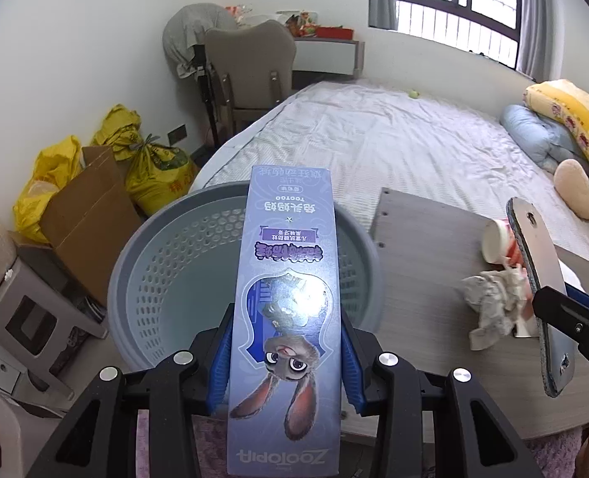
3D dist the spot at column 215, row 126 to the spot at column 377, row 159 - 119 centimetres.
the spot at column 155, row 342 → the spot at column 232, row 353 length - 20 centimetres.
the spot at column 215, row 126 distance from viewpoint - 143 centimetres.
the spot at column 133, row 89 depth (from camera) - 97 centimetres.
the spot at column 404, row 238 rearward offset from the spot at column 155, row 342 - 6 centimetres.
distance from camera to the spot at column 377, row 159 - 60 centimetres.
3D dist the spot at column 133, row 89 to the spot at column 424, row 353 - 150 centimetres.
